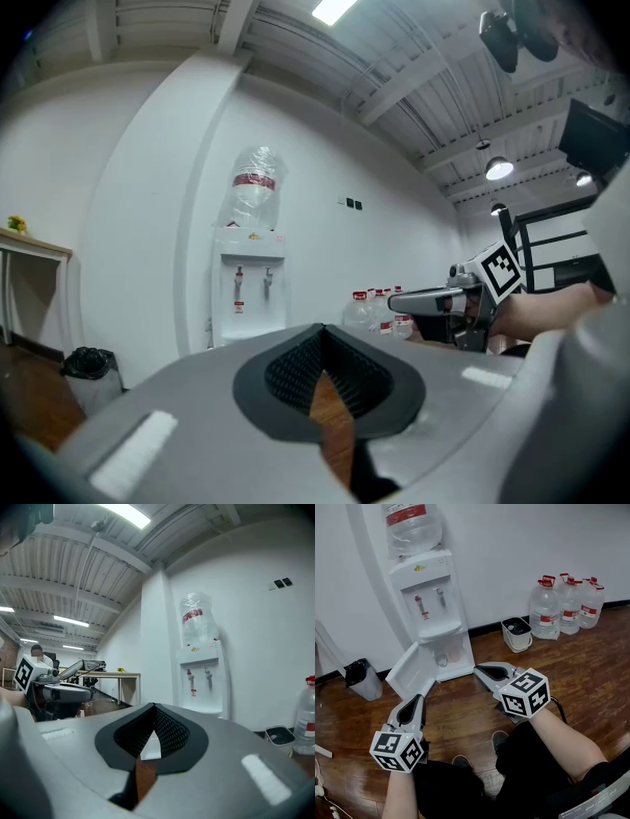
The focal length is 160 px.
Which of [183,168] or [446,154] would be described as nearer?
[183,168]

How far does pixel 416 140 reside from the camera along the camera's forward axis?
231.9 centimetres

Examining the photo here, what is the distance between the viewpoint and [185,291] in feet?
2.413

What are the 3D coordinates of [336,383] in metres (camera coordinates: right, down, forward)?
(0.014, 0.089, 0.088)

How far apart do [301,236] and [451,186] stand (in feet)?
17.447

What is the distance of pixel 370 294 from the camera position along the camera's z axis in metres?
1.269

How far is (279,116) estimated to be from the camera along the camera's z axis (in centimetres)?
124.3

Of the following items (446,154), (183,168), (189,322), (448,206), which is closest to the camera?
(183,168)

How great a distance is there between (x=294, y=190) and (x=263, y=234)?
76.3 cm

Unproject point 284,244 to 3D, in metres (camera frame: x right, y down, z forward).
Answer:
(-0.126, -0.032, 0.644)

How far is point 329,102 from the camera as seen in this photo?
1.611 metres

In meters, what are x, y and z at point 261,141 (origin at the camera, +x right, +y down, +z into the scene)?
(-0.457, -0.937, 1.124)

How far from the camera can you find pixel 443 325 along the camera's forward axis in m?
0.192

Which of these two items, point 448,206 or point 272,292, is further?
point 448,206

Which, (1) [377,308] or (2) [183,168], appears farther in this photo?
(1) [377,308]

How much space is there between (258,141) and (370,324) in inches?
67.77

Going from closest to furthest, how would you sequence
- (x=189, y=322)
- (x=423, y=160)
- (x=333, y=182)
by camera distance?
(x=189, y=322) → (x=333, y=182) → (x=423, y=160)

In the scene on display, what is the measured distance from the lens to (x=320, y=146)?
1461mm

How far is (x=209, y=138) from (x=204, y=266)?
0.855m

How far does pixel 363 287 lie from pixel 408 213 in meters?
1.592

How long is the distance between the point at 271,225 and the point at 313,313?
780mm

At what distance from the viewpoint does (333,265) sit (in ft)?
4.327

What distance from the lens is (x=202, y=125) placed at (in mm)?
664
